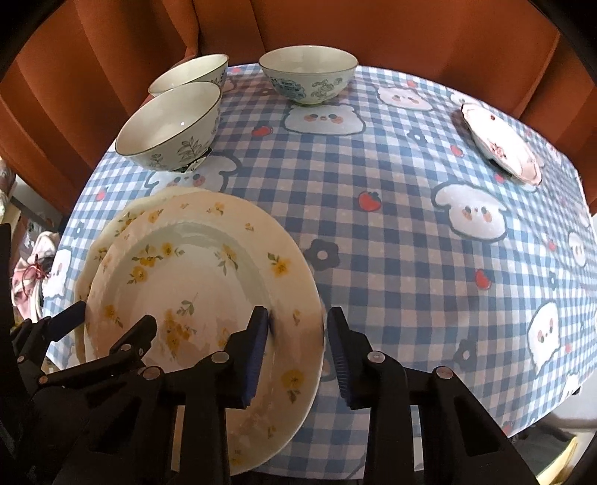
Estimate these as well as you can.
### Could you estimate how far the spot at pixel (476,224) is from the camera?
195 mm.

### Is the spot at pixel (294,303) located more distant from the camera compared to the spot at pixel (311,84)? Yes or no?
No.

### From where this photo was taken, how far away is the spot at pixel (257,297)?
135 mm.

